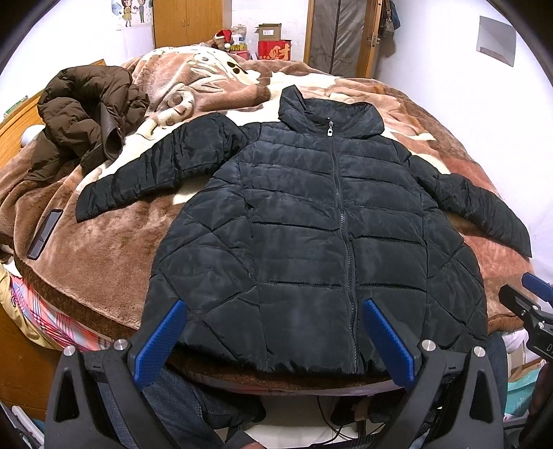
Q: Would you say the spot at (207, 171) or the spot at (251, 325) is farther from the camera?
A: spot at (207, 171)
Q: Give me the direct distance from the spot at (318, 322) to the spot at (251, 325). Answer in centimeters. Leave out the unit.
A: 7.0
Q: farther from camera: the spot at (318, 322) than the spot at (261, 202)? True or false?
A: False
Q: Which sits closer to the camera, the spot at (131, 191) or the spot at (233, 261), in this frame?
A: spot at (233, 261)
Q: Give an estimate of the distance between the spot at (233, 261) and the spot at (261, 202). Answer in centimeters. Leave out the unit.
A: 11.0
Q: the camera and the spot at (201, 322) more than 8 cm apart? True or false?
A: True
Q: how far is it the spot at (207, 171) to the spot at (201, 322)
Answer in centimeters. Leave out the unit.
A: 28.1
